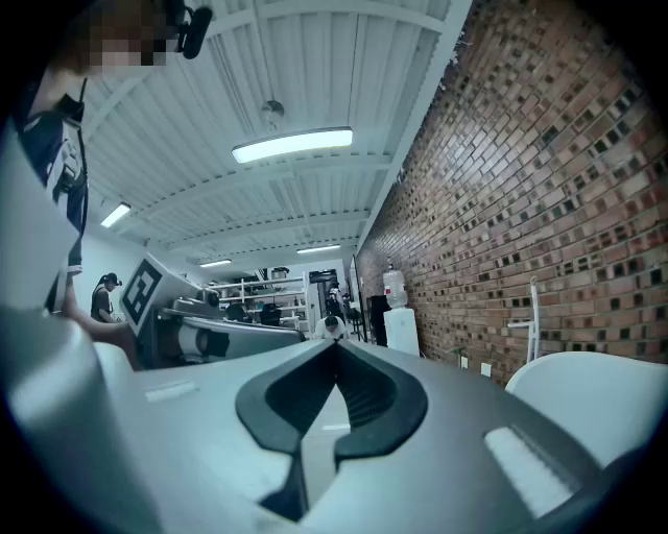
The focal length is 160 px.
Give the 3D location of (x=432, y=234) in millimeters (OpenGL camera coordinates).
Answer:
(895, 272, -1336)

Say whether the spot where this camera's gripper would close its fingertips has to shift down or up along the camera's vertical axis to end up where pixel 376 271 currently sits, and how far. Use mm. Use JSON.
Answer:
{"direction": "down", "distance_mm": 130}

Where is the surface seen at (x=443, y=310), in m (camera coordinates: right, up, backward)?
(0.987, -0.440, -1.278)

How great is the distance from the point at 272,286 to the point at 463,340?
4668 mm

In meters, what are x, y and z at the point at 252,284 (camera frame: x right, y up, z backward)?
(-2.525, -0.627, -4.344)

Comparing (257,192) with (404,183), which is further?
(257,192)

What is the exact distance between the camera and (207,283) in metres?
4.257

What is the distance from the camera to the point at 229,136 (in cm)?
131.4

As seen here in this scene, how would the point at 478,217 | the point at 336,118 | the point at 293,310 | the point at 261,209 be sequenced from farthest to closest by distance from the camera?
the point at 293,310 > the point at 261,209 > the point at 336,118 > the point at 478,217

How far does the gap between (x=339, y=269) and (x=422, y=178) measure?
368.9cm

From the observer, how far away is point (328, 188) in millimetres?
2575

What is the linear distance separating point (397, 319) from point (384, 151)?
2208mm

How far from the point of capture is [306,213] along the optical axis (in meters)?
3.172

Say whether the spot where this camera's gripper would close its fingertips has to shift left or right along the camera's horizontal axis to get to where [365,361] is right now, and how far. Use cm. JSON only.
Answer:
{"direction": "right", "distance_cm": 2.1}

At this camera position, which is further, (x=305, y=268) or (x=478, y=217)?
(x=305, y=268)

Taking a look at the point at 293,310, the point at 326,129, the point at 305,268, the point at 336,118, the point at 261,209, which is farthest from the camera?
the point at 305,268

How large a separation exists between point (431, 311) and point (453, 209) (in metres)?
1.029

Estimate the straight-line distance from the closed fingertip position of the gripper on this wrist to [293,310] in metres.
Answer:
4.414

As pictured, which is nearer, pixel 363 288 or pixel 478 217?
pixel 478 217

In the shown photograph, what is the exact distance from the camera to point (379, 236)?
2.856 meters

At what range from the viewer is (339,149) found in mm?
1821

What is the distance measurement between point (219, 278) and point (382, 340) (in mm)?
5161

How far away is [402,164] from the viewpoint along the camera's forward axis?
1.603 metres

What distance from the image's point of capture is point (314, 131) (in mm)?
1177

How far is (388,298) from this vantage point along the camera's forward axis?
5.877 feet

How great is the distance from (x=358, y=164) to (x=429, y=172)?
1033mm

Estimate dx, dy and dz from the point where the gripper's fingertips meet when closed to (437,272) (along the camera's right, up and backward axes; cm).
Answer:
(94.8, -3.7, -122.1)
